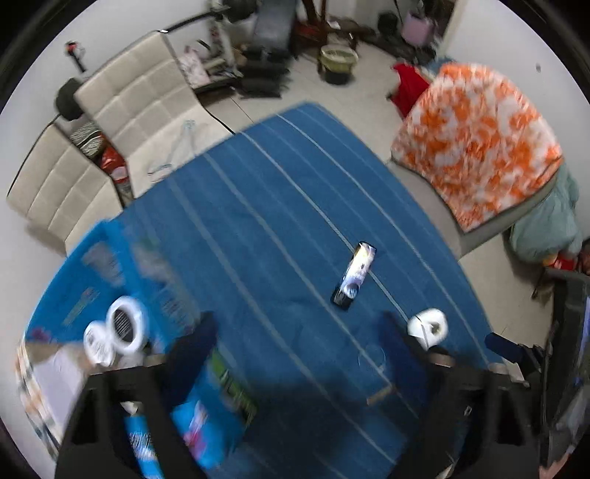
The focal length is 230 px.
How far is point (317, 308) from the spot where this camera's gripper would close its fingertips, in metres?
0.131

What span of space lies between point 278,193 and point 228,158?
0.102 metres

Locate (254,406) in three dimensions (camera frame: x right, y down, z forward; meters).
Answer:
(-0.050, 0.191, 0.223)

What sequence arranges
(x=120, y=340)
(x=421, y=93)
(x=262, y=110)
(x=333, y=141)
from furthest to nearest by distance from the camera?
(x=262, y=110)
(x=421, y=93)
(x=333, y=141)
(x=120, y=340)

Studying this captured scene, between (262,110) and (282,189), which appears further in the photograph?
(262,110)

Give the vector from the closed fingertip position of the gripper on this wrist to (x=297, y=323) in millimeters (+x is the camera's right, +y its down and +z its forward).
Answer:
(2, 49, 120)

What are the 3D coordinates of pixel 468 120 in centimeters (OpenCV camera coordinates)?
(42.8, -32.3, 36.9)

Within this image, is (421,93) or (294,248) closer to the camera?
(294,248)

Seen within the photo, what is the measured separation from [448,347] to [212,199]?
0.384 metres

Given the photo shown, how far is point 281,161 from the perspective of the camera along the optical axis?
0.305 meters

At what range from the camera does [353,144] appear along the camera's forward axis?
0.312 metres

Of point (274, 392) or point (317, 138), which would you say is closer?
point (274, 392)

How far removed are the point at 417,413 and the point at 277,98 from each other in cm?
170.2

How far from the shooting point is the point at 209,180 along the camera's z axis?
30.0 centimetres

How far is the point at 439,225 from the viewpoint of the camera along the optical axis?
0.582 m

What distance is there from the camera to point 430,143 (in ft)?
1.653

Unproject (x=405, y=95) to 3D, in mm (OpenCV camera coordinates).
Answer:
(706, -1007, 1088)

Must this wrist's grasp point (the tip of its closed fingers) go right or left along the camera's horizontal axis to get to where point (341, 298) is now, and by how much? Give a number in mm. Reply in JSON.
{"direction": "right", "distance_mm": 52}

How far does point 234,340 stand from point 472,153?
0.663m

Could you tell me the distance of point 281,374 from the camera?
0.235m

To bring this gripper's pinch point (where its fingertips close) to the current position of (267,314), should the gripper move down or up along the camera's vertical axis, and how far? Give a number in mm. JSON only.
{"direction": "down", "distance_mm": 39}

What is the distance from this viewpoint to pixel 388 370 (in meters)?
0.232

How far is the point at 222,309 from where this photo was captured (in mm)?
255

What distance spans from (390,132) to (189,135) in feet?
3.797

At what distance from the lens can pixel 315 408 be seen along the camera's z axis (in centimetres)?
22.2

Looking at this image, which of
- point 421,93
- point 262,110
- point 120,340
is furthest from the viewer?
point 262,110

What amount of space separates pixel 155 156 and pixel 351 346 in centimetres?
88.7
